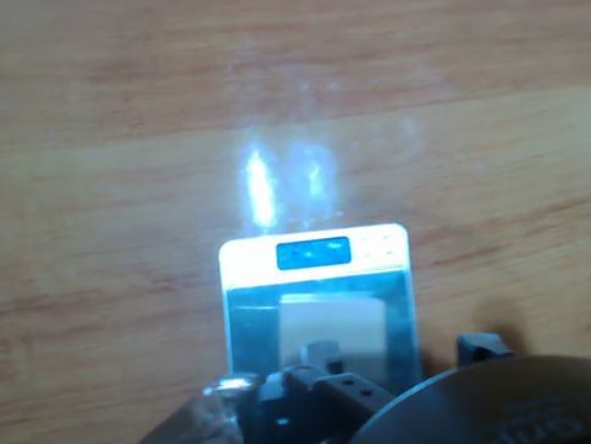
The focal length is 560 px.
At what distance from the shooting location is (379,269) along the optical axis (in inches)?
12.36

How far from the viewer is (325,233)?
0.32m

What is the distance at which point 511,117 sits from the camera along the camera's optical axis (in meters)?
0.33

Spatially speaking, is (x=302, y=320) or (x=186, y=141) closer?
(x=302, y=320)

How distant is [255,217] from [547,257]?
17.2 centimetres

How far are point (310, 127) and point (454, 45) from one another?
0.10 metres

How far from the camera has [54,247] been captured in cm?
32.3

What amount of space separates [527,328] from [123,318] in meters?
0.23

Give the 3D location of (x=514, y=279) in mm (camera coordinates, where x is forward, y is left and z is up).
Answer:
(323, -127, -33)

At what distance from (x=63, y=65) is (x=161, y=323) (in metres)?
0.16

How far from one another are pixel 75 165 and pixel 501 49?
0.26 meters

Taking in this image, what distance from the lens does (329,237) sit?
315 mm

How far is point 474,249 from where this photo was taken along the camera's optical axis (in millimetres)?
324

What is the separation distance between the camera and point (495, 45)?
0.33 meters

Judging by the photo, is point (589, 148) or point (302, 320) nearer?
point (302, 320)

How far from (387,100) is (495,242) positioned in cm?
10.5

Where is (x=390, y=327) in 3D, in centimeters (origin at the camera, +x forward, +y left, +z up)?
(30.9, -5.3, -5.9)

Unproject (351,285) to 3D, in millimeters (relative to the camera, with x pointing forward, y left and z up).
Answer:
(311, -31, -35)

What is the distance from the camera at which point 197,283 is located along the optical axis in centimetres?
32.2

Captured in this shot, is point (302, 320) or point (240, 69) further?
point (240, 69)

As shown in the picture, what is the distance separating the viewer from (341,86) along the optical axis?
331mm
